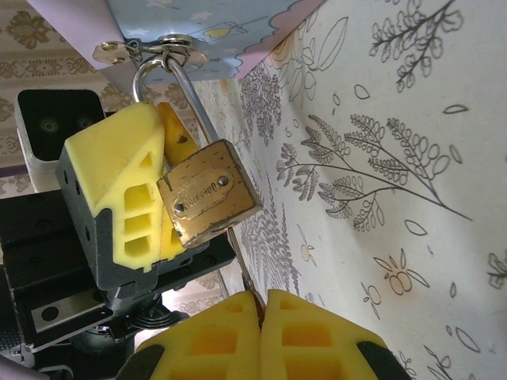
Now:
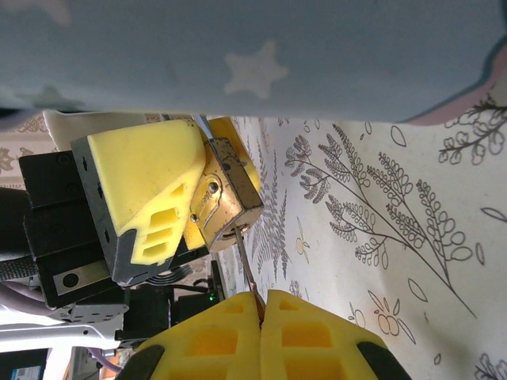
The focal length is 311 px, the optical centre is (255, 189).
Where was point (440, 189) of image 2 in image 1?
[406, 116]
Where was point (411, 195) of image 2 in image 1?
[385, 138]
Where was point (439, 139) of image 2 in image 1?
[393, 73]
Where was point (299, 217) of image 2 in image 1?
[299, 222]
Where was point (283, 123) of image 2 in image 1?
[268, 142]
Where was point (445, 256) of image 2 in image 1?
[429, 177]
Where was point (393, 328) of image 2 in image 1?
[405, 283]
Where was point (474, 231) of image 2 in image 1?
[444, 136]
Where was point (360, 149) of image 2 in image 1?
[335, 123]
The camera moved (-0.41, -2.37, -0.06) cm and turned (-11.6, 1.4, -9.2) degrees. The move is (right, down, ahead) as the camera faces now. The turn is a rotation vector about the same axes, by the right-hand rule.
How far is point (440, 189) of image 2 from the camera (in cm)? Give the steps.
Same point in image 1: (406, 116)
Lens distortion: small
Without the rotation = (406, 116) rotated by (11.6, -1.4, 9.2) degrees = (421, 74)
Disparity in y = 74 − 189 = -115 px
Pixels from centre = 74 − 189 = -115 px
Depth = (focal length × move down − pixels from centre × move ahead) ÷ disparity = (311 × (-2.37) − (-115) × (-0.06)) ÷ (-115) = (-737.07 − 6.9) ÷ (-115) = -743.97 ÷ (-115) = 6.5 cm
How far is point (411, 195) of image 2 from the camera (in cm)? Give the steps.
Same point in image 1: (385, 138)
Lens distortion: small
Without the rotation = (385, 138) rotated by (11.6, -1.4, 9.2) degrees = (394, 94)
Disparity in y = 94 − 195 = -101 px
Pixels from centre = 94 − 189 = -95 px
Depth = (focal length × move down − pixels from centre × move ahead) ÷ disparity = (311 × (-2.37) − (-95) × (-0.06)) ÷ (-101) = (-737.07 − 5.7) ÷ (-101) = -742.77 ÷ (-101) = 7.4 cm
